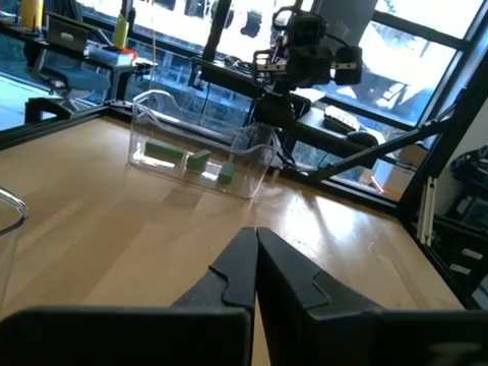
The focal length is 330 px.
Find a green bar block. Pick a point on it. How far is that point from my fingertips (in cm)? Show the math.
Where the fingertips would meet: at (255, 243), depth ≈ 11.0 cm
Green bar block: at (197, 159), depth ≈ 56.5 cm
Forward = object depth − fingertip depth = 56.5 − 11.0 = 45.5 cm
Right of the fingertips ≈ -5.7 cm
Down from the fingertips ≈ -6.6 cm
Distance = √(forward² + right² + down²) = √(45.5² + (-5.7)² + (-6.6)²) = 46.3 cm
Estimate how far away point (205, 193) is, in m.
0.564
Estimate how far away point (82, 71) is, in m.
2.876
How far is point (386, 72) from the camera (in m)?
3.347
